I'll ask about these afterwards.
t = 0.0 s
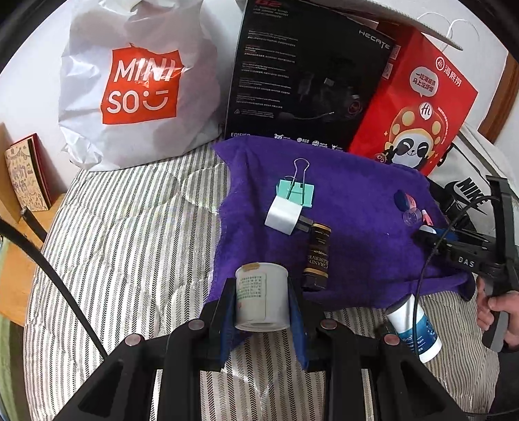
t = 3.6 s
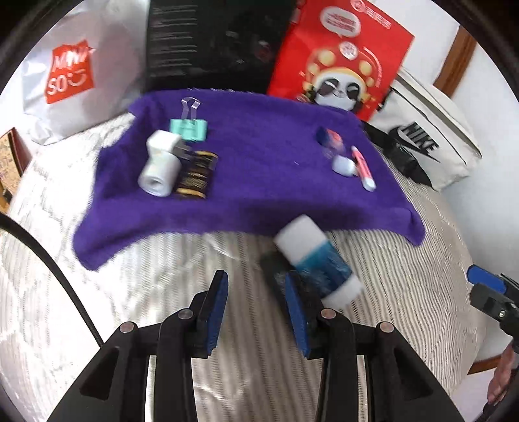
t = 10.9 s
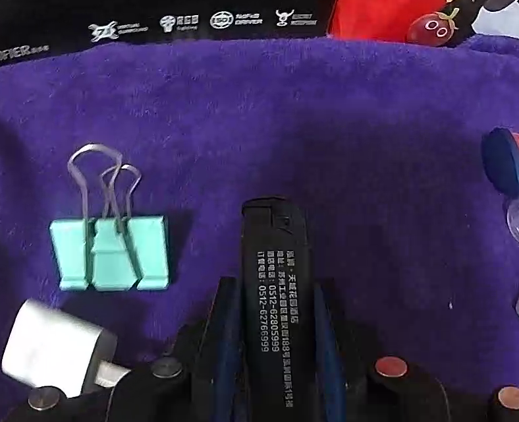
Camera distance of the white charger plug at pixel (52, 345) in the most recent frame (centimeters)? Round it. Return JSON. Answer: {"answer_cm": 11}
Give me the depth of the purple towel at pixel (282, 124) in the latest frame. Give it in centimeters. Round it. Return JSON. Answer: {"answer_cm": 18}
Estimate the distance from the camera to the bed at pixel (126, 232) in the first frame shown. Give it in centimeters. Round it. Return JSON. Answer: {"answer_cm": 19}
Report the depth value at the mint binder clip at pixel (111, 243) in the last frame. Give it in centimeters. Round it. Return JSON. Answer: {"answer_cm": 13}
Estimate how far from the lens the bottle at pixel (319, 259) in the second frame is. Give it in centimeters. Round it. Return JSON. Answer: {"answer_cm": 14}
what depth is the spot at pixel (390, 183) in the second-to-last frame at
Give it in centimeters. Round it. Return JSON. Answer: {"answer_cm": 22}
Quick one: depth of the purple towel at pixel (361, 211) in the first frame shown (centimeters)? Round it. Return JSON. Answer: {"answer_cm": 26}
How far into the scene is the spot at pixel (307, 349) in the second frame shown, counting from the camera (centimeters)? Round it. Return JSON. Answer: {"answer_cm": 6}
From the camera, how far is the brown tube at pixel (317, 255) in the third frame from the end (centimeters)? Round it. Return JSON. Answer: {"answer_cm": 19}
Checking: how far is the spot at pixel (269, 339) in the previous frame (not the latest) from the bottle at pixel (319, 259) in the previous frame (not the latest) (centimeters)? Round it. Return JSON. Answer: {"answer_cm": 7}
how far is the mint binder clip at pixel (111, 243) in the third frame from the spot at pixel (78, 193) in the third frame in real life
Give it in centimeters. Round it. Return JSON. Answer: {"answer_cm": 4}
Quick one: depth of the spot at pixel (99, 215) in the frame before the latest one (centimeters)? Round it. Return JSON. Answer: {"answer_cm": 11}
